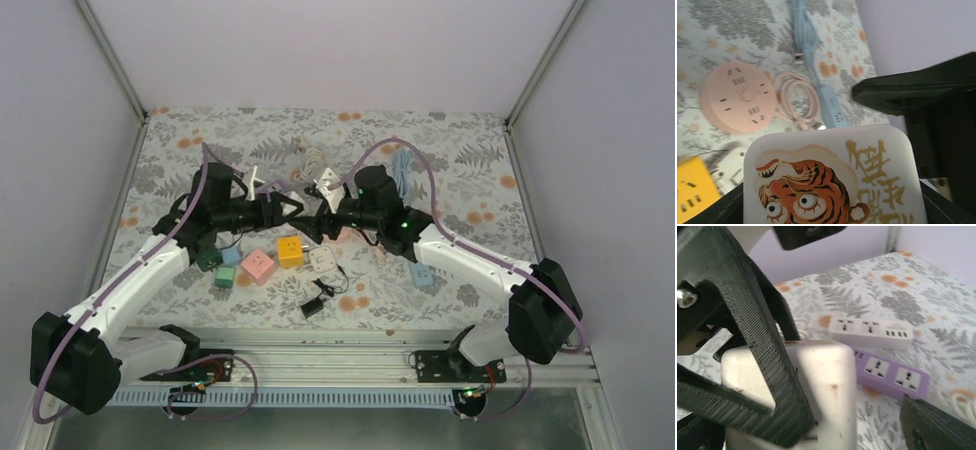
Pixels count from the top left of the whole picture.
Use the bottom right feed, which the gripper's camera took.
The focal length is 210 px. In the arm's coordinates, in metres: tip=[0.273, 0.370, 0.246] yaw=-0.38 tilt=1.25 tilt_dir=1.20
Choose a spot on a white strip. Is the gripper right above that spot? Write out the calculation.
White strip: pixel (870, 330)
Where the gripper would land: (817, 412)
Offset right in the picture ≈ 0.093 m
Offset up in the picture ≈ 0.260 m
Picture right, in the arm's axes = (cos(yaw), sin(yaw)) = (cos(-0.38), sin(-0.38)) = (0.929, -0.371)
Picture up, in the arm's axes = (-sin(yaw), cos(yaw)) = (0.371, 0.929)
Move = offset right × picture right + offset up × picture up = 0.093 × (0.929, -0.371) + 0.260 × (0.371, 0.929) = (0.183, 0.207) m
Goal = tip + move = (0.273, 0.370) + (0.183, 0.207) = (0.456, 0.577) m
Distance to move = √(0.183² + 0.207²) = 0.276 m
Lined up (within 0.02 m)? 0.276 ≥ 0.02, so no
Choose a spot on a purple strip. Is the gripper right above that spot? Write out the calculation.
Purple strip: pixel (892, 373)
Where the gripper would land: (817, 412)
Offset right in the picture ≈ 0.112 m
Offset up in the picture ≈ 0.161 m
Picture right, in the arm's axes = (cos(yaw), sin(yaw)) = (cos(-0.38), sin(-0.38)) = (0.929, -0.371)
Picture up, in the arm's axes = (-sin(yaw), cos(yaw)) = (0.371, 0.929)
Move = offset right × picture right + offset up × picture up = 0.112 × (0.929, -0.371) + 0.161 × (0.371, 0.929) = (0.164, 0.108) m
Goal = tip + move = (0.273, 0.370) + (0.164, 0.108) = (0.437, 0.478) m
Distance to move = √(0.164² + 0.108²) = 0.196 m
Lined up (within 0.02 m)? 0.196 ≥ 0.02, so no
